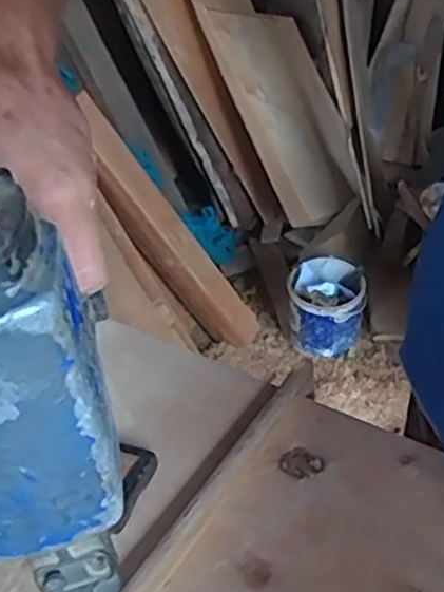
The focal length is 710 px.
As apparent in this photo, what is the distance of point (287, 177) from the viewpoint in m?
2.197

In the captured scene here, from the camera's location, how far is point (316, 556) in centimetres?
30.5

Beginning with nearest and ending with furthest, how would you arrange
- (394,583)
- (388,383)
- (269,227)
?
(394,583), (388,383), (269,227)

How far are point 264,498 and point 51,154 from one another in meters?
0.184

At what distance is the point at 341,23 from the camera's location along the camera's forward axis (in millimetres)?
2094

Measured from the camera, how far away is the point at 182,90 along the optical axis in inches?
81.57

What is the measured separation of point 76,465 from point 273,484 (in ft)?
0.502

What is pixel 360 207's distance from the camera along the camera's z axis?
2022 millimetres

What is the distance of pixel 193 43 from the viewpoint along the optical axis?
82.19 inches

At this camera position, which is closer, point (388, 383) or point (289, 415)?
point (289, 415)

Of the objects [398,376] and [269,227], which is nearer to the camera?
[398,376]

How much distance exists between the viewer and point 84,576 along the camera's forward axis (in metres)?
0.259

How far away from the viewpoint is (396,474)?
0.333 m

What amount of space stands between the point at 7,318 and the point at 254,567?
0.183m

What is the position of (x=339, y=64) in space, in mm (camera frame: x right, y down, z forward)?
(345, -667, 2049)

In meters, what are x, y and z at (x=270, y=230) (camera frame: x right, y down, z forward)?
(0.156, -0.199, 2.174)

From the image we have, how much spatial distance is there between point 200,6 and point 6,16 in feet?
6.470

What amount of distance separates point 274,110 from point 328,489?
195.9 centimetres

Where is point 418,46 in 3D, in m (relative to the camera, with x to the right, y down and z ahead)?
(0.681, -0.858, 2.404)

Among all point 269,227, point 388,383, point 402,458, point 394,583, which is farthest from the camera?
point 269,227

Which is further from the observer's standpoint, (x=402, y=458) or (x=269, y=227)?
(x=269, y=227)

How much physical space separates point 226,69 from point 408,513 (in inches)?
76.17

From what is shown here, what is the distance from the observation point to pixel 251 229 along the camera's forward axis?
220.5 centimetres
